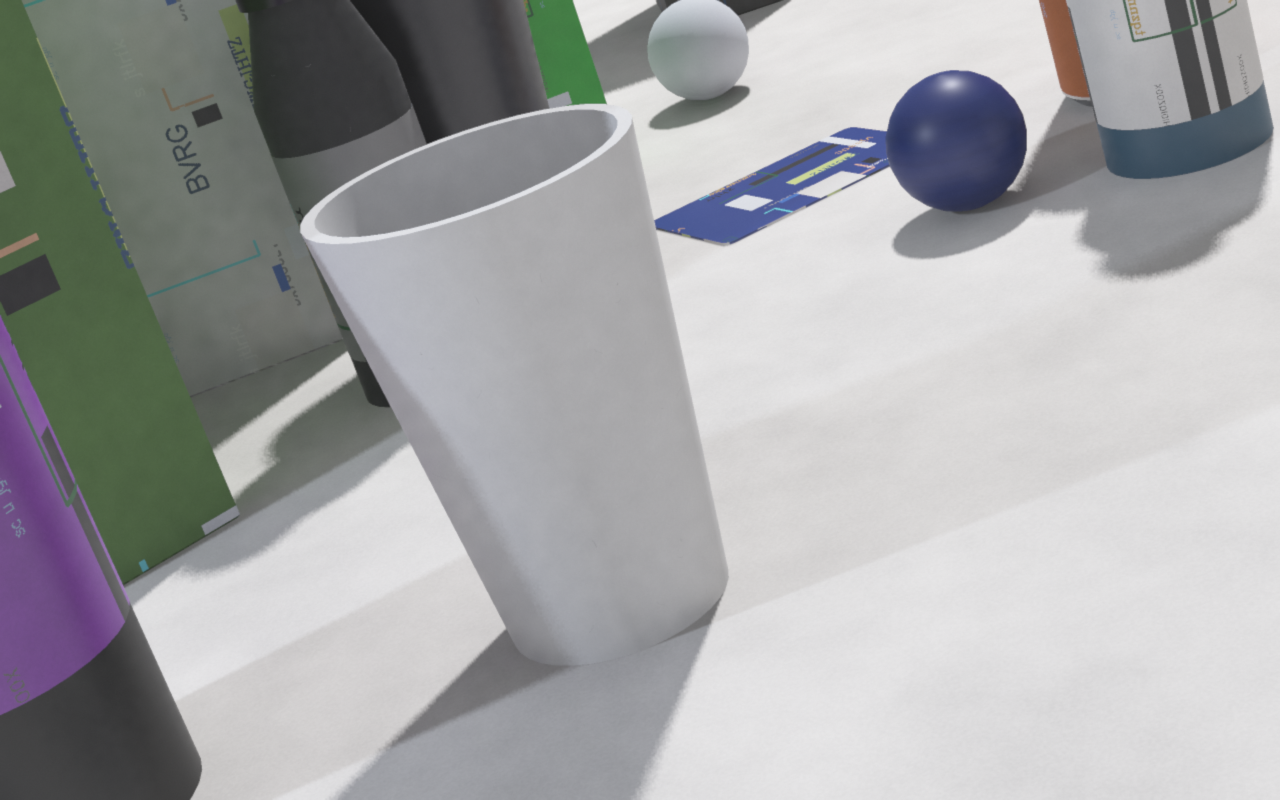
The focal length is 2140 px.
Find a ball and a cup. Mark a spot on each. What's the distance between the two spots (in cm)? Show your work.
Ball: at (698, 49), depth ≈ 81.9 cm
Cup: at (537, 372), depth ≈ 41.1 cm
Gap across the image ≈ 13.6 cm
Depth gap = 81.9 - 41.1 = 40.8 cm
Total distance = √(gap across the image² + depth gap²) = √(13.6² + 40.8²) = 43.0 cm
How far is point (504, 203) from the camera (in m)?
0.396
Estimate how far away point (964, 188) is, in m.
0.609
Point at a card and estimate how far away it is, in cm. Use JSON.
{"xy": [781, 188], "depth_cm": 70.2}
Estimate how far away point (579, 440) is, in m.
0.419
